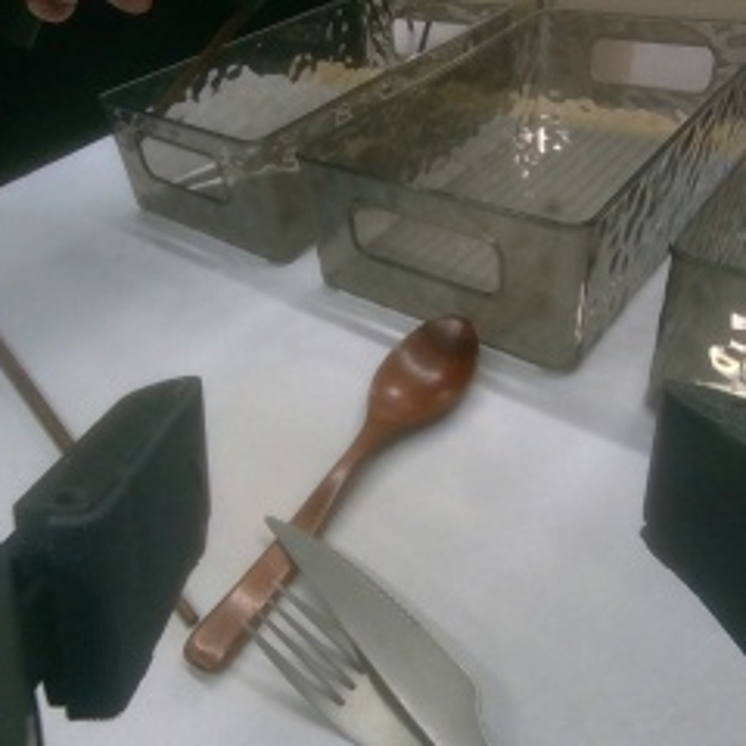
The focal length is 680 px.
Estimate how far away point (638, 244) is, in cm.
30.8
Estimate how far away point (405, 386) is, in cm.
28.8
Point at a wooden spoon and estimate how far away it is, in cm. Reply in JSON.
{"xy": [424, 377], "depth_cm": 28.8}
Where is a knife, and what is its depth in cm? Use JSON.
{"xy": [433, 688], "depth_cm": 20.0}
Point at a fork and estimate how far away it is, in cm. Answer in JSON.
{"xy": [324, 666], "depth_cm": 21.6}
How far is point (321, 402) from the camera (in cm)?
30.9
